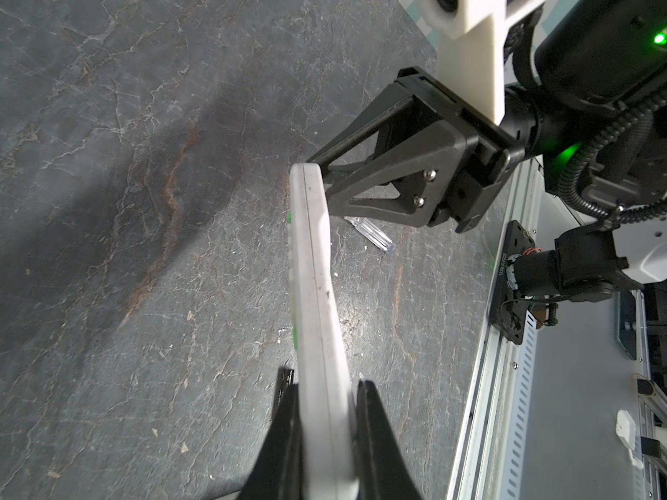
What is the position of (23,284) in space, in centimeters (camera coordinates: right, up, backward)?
(-20.5, -2.1, -18.2)

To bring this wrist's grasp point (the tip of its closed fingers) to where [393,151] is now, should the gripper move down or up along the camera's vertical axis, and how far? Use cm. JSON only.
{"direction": "up", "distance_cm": 10.0}

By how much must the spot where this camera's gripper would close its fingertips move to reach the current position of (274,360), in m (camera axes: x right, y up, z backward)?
(-0.051, -0.045, -0.158)

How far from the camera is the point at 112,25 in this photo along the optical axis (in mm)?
239

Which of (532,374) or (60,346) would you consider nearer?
(60,346)

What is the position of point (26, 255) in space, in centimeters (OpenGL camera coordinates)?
(-20.8, -0.3, -18.5)

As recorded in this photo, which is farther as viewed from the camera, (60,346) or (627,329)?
(627,329)

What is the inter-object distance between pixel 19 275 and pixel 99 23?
0.680 ft

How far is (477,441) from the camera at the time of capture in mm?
363

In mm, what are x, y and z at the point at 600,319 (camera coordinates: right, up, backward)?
(569, -138, -610)

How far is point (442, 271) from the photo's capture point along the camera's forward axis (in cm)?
39.5

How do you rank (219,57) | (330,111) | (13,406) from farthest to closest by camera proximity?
(330,111) → (219,57) → (13,406)

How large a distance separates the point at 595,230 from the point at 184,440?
51.0 centimetres

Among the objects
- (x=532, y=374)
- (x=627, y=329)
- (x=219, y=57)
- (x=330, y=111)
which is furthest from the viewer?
(x=627, y=329)

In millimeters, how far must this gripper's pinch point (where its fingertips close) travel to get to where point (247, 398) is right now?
171

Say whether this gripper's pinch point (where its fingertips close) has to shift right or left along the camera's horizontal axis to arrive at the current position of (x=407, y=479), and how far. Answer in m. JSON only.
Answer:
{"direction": "right", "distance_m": 0.017}

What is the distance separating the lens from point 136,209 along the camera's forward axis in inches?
8.74

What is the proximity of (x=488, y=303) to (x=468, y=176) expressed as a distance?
13.01 inches

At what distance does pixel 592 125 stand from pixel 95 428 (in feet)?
1.204

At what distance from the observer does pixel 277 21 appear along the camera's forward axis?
33.5 cm

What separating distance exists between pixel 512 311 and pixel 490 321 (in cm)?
4.0

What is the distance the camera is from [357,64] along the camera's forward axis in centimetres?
39.4

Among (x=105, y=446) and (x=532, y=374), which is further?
(x=532, y=374)

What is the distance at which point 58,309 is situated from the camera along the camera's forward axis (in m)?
0.188

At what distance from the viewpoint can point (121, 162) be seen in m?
0.223

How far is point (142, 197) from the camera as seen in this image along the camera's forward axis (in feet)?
0.742

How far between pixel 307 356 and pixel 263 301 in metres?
0.185
